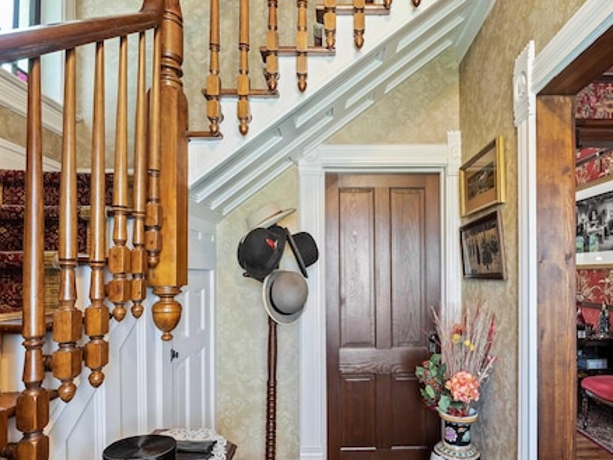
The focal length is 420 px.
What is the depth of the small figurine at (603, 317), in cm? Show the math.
Edges: (604, 302), (604, 336)
True size ≈ 34.5 cm
Size in pixels = 336 - 302 = 34 px
Distance = focal length * true size / size in pixels = 420 * 34.5 / 34 = 426.2 cm
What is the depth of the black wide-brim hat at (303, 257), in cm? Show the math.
Edges: (287, 231), (307, 277)
True size ≈ 30.7 cm
Size in pixels = sqrt((307 - 287)^2 + (277 - 231)^2) = 50 px
Distance = focal length * true size / size in pixels = 420 * 30.7 / 50 = 257.9 cm
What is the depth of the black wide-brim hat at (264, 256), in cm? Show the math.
Edges: (261, 227), (261, 281)
True size ≈ 29.6 cm
Size in pixels = 281 - 227 = 54 px
Distance = focal length * true size / size in pixels = 420 * 29.6 / 54 = 230.2 cm
